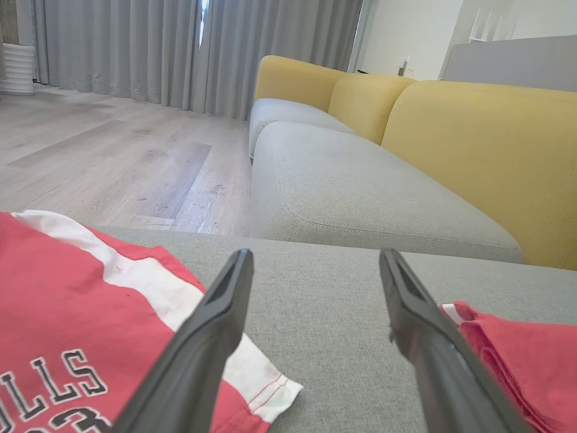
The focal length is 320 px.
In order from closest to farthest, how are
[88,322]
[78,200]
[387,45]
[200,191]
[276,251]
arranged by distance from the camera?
[88,322] < [276,251] < [78,200] < [200,191] < [387,45]

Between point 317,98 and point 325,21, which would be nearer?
point 317,98

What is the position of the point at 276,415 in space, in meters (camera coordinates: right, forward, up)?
(-0.006, 0.166, -0.106)

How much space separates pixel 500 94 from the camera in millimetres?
907

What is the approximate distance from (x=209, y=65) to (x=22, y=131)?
1949mm

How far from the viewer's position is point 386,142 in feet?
5.081

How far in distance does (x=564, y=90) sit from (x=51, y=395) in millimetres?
1415

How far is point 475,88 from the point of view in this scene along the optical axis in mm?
1039

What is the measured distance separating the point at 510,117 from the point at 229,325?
1.004 meters

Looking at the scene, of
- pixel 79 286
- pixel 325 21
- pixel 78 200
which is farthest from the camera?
pixel 325 21

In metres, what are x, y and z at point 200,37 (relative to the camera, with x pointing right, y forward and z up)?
(-0.833, 3.207, 1.711)

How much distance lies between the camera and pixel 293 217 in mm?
587

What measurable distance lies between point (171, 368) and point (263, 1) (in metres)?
3.706

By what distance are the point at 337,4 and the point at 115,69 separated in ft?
7.334

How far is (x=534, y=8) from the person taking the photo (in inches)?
56.48

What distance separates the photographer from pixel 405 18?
2201 millimetres

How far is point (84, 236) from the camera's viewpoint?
276 millimetres

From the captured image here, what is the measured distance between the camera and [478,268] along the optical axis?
1.345 feet

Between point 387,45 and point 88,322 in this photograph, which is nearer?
point 88,322

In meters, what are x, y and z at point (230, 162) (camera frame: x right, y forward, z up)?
(-0.341, 1.966, 0.317)

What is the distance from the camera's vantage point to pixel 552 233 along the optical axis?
0.646 metres

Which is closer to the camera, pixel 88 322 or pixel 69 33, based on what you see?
pixel 88 322

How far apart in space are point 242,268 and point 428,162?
3.980ft
